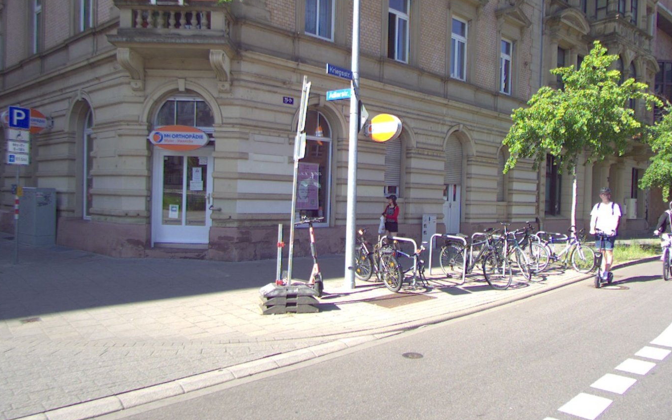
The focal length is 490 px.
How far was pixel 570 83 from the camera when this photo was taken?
15.4m

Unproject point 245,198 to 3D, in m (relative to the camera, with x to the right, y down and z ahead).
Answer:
(-2.05, -0.25, 11.15)

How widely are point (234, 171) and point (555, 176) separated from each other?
15368 millimetres

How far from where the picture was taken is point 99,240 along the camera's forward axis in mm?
11500

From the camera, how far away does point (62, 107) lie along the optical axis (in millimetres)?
13181

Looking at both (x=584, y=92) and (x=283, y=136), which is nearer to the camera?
(x=283, y=136)

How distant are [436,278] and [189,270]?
4.82m

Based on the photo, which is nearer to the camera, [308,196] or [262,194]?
[262,194]

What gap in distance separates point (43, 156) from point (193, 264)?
718cm

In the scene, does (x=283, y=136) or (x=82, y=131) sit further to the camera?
(x=82, y=131)

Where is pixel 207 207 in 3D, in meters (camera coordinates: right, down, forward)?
(-2.95, -0.05, 11.28)

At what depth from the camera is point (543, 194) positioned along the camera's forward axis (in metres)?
19.9

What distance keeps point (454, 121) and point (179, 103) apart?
8500 mm

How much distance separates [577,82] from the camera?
1523 centimetres

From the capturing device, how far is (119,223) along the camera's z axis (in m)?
11.0

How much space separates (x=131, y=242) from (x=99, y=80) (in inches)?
154

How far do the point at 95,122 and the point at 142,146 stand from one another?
1.82 m

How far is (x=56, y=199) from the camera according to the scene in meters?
13.5

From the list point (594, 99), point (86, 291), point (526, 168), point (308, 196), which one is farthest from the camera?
point (526, 168)

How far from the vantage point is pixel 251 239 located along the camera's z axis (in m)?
11.1

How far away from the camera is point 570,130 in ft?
47.1

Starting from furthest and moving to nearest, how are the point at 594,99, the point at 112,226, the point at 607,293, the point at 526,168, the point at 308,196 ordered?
1. the point at 526,168
2. the point at 594,99
3. the point at 308,196
4. the point at 112,226
5. the point at 607,293

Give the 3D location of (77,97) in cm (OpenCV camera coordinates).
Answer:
(-668, -279, 1256)
